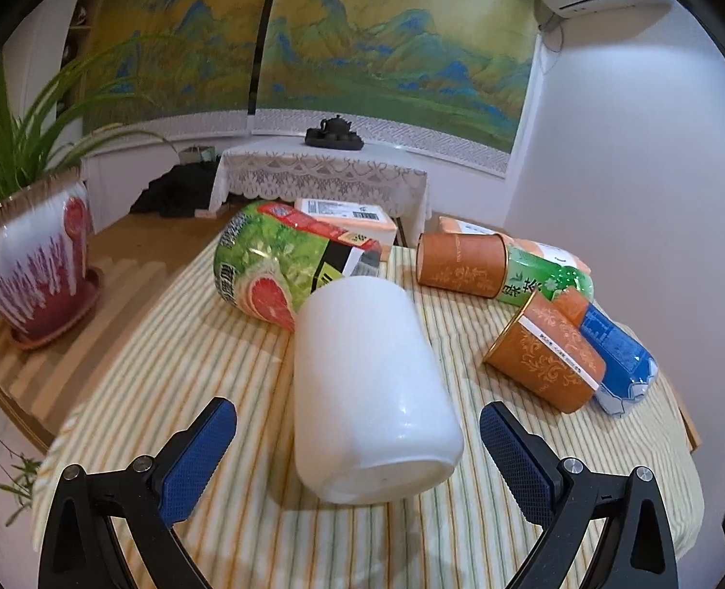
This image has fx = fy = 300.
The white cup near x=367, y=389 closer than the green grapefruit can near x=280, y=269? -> yep
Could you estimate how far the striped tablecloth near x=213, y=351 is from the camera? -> 188 mm
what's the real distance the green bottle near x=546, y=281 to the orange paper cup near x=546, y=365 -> 141 mm
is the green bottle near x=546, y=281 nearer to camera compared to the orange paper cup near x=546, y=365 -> nope
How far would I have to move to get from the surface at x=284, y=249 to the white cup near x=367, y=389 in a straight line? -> 105 mm
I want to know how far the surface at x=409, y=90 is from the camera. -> 1305 mm
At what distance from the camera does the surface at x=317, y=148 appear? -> 1018 mm
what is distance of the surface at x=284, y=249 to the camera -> 174 mm
